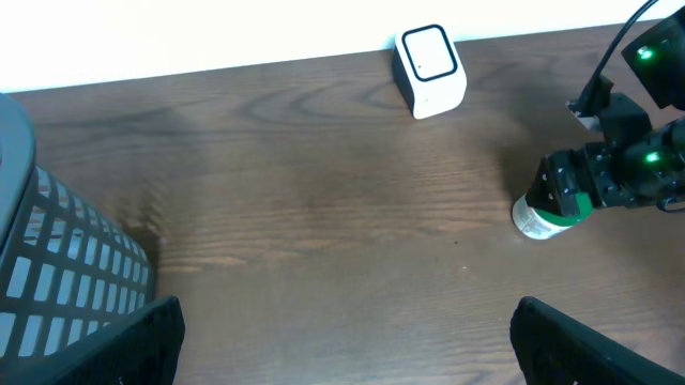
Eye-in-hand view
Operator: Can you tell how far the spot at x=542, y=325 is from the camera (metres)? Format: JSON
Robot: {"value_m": 0.084}
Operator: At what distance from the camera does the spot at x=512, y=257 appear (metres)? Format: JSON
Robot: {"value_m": 0.479}
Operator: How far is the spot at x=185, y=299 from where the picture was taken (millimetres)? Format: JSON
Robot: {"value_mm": 455}
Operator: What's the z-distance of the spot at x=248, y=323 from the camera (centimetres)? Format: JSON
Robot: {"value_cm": 44.4}
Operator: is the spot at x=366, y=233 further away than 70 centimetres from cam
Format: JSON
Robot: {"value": false}
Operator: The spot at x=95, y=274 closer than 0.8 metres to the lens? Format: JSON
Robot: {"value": true}
